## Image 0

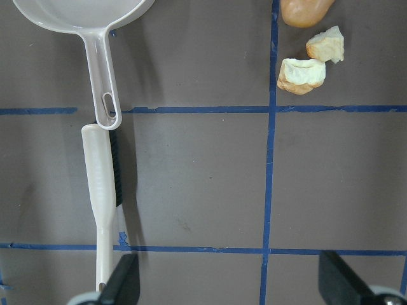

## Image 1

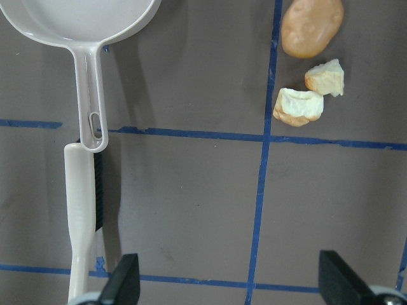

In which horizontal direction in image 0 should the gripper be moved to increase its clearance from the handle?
right
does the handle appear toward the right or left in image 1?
left
